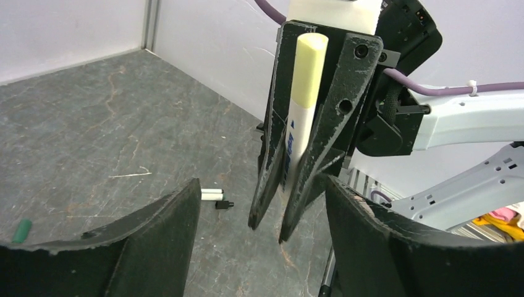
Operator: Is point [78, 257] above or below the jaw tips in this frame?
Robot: Below.
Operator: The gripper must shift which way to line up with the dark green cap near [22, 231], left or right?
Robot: left
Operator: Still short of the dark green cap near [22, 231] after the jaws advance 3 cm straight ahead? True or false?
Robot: True.
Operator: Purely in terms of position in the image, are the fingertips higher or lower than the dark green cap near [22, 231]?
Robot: Higher.
